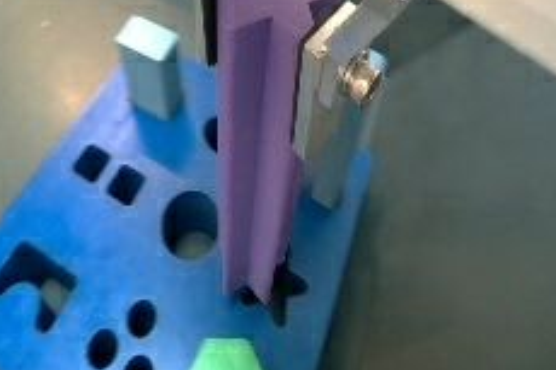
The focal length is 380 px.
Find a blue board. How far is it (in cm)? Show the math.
Position in the image: (93, 228)
Endpoints: (21, 195), (319, 354)
Span in pixels = √((319 − 21)² + (354 − 195)²) = 338 px
True span ≈ 22.8 cm
Depth = focal length × true span ÷ span in pixels = 380 × 22.8 ÷ 338 = 25.6 cm
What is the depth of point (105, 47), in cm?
42.2
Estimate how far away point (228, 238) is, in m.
0.19
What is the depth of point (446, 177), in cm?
28.0
